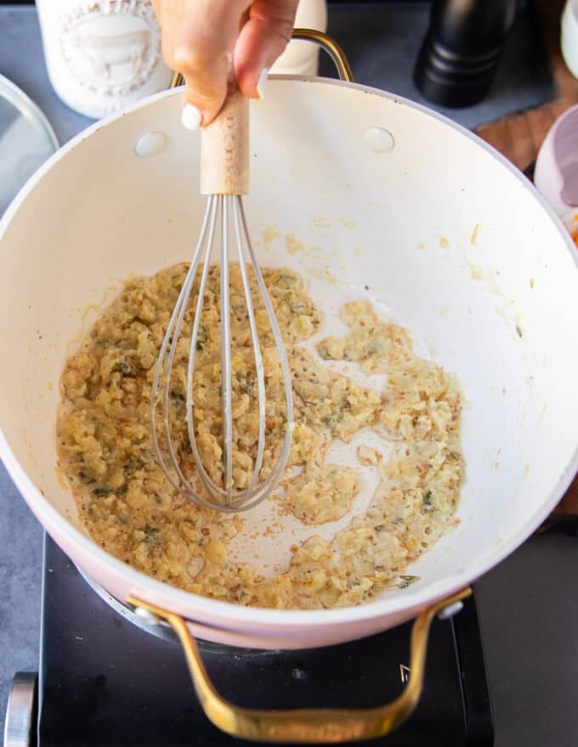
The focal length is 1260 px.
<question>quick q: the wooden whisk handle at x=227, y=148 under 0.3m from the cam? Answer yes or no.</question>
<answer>no</answer>
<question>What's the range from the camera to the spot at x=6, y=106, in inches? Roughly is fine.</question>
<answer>around 31in</answer>
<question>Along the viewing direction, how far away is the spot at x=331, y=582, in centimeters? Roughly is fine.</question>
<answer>around 64cm</answer>
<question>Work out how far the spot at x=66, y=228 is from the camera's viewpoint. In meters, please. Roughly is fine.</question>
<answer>around 0.66m</answer>
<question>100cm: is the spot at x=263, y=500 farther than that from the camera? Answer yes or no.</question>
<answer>no</answer>
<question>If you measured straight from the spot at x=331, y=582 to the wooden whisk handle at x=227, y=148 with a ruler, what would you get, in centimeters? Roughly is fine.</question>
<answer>around 23cm</answer>
